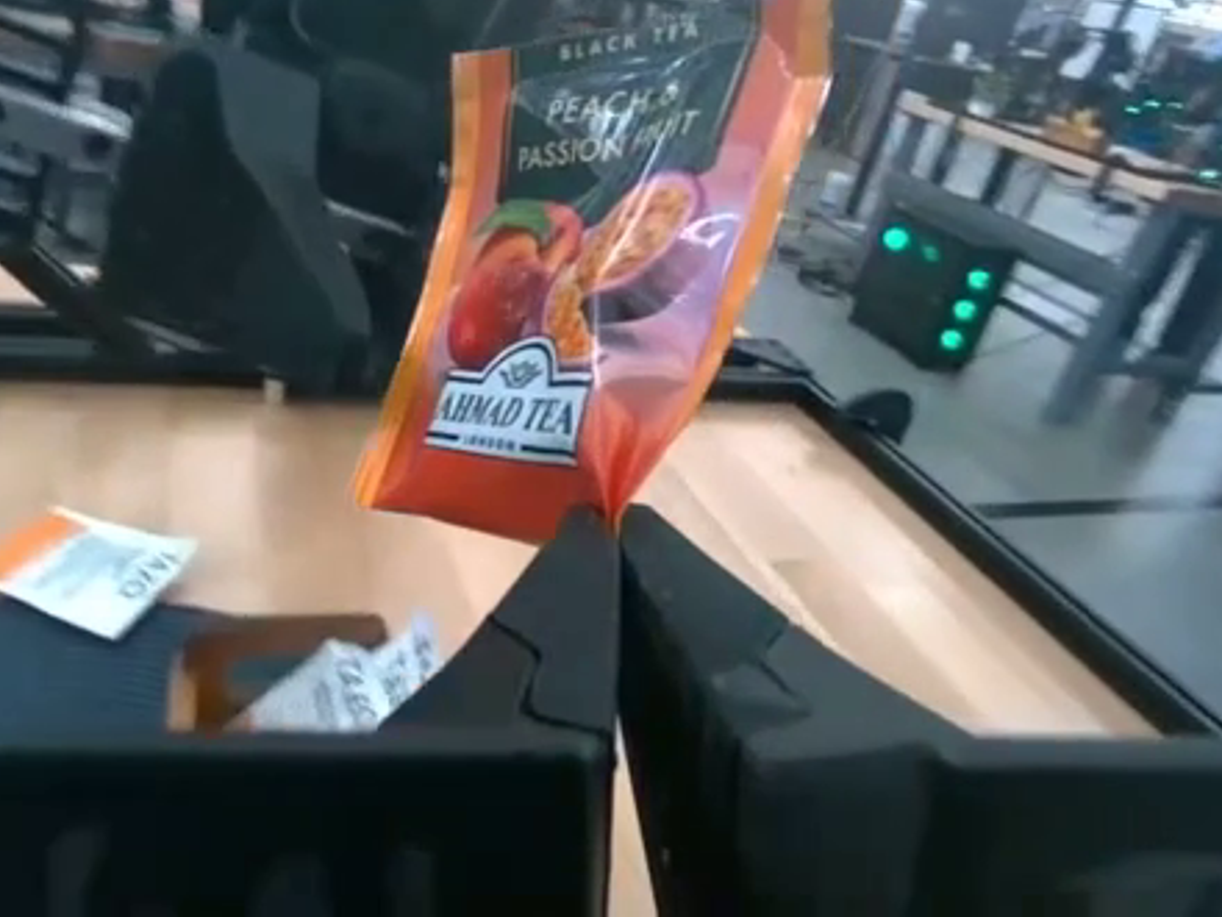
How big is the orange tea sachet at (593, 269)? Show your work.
Actual size ≈ 7.5 cm
Opposite edges: (530, 541), (653, 19)
Size in pixels = √((653 − 530)² + (541 − 19)²) = 536 px
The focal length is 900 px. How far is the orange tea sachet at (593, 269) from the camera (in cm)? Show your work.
Distance = focal length × actual size ÷ size in pixels = 900 × 7.5 ÷ 536 = 12.6 cm
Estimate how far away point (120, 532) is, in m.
0.44
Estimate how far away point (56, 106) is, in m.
0.18
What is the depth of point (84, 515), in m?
0.45
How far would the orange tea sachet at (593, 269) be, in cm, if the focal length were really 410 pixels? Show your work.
Distance = focal length × actual size ÷ size in pixels = 410 × 7.5 ÷ 536 = 5.7 cm
